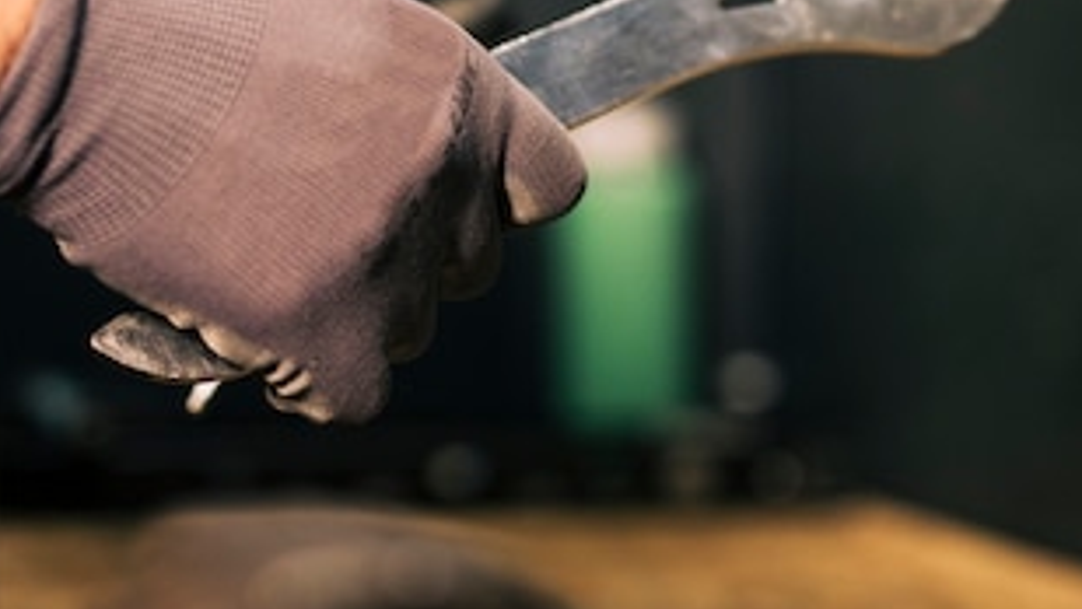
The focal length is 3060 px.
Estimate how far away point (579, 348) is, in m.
1.716
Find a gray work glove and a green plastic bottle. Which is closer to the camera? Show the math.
Gray work glove: pixel (264, 145), depth ≈ 84.2 cm
Green plastic bottle: pixel (625, 281), depth ≈ 171.6 cm
Compare the depths: 84.2 < 171.6
Answer: gray work glove
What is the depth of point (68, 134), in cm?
83.2
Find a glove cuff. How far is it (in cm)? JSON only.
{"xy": [110, 57], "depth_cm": 83.1}
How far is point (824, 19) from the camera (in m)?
0.952
